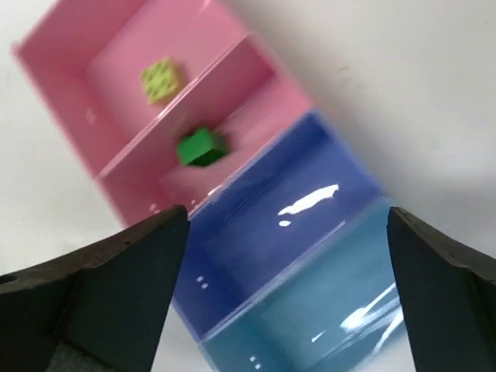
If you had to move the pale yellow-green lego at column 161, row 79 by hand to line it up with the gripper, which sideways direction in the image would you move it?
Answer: right
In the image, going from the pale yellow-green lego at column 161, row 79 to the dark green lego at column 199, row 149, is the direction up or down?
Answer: down
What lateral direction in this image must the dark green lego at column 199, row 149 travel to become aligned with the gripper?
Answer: right
